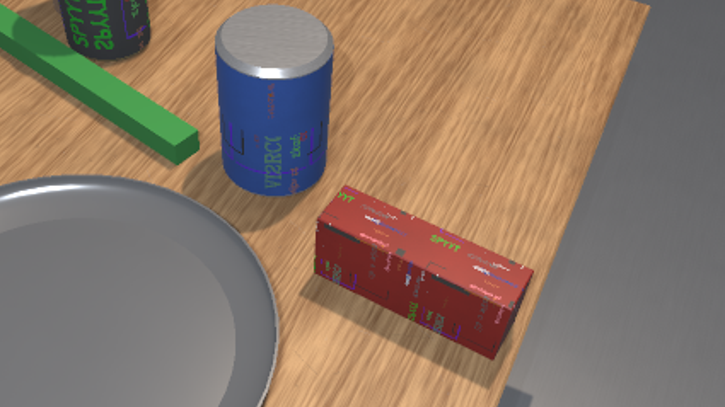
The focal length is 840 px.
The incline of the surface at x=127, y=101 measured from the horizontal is 1 degree.
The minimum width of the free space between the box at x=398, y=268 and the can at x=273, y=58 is 4.7 centimeters.
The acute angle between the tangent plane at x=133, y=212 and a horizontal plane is 18 degrees.
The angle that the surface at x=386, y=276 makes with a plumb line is 0 degrees.
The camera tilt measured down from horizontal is 46 degrees.
